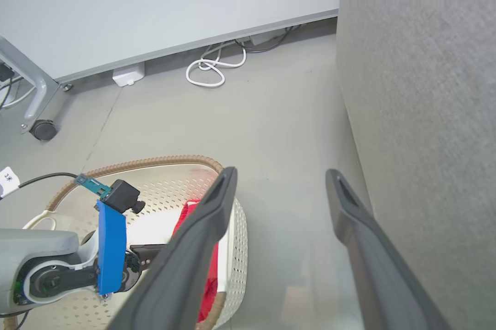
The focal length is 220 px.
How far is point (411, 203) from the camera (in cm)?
15.7
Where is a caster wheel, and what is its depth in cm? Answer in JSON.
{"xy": [42, 129], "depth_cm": 61.1}
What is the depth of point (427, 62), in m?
0.135
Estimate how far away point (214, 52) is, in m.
0.695
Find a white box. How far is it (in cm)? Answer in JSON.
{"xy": [128, 75], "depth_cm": 68.5}
